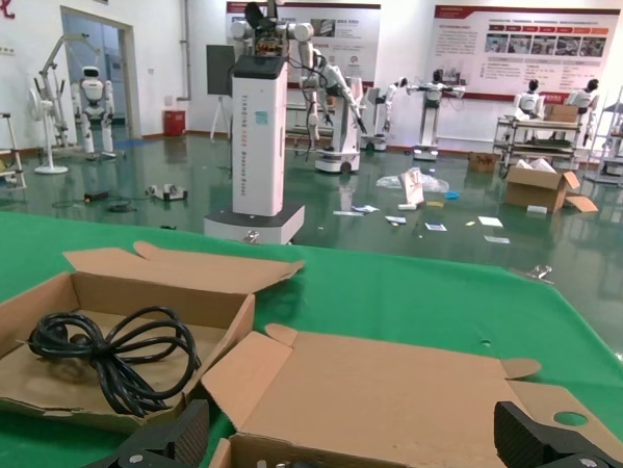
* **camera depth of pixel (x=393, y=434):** 30 cm
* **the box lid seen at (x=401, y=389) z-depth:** 38 cm
